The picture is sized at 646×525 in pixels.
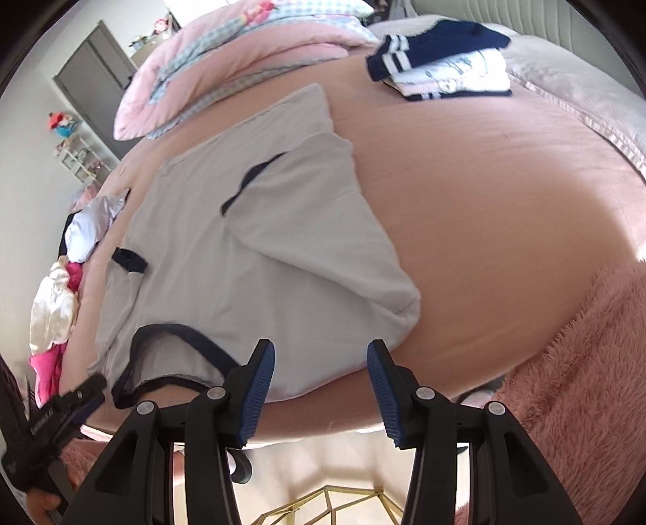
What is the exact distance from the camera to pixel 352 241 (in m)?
0.158

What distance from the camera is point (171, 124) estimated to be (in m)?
0.696

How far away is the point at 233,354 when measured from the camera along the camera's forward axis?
0.156 m

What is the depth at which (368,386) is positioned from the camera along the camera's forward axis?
0.129m

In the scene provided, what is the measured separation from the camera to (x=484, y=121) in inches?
7.90

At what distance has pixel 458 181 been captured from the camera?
172mm

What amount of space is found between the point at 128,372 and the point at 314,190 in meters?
0.244

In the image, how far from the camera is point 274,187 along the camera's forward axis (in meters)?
0.192

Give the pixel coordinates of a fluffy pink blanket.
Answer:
[582, 384]

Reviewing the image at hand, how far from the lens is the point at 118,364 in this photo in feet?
0.634

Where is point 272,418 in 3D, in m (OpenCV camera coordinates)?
(-0.031, 0.086, 0.136)

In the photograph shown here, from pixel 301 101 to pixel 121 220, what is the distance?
460 mm

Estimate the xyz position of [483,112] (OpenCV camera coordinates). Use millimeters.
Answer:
(201, -210, 209)

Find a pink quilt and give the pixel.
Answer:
(226,61)

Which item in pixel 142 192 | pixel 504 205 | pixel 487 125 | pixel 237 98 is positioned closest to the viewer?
pixel 504 205

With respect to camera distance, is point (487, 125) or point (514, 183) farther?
point (487, 125)

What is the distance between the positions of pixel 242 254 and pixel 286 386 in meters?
0.107

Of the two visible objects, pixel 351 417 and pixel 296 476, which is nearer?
pixel 351 417

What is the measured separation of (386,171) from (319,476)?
2.066 feet
